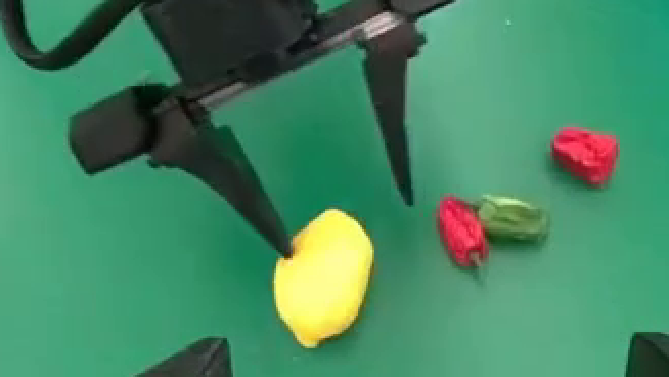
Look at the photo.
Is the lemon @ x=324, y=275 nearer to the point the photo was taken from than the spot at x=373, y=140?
Yes
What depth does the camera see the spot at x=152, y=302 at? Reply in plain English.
I'd estimate 38.3 cm.
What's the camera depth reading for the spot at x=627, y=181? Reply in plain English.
Around 37.4 cm.
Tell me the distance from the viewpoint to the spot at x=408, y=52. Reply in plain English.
It's roughly 29.8 cm from the lens.
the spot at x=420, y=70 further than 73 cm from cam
No
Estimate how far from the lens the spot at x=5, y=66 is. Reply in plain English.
Roughly 47.7 cm from the viewpoint.
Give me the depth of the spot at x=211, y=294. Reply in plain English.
Depth: 37.9 cm.
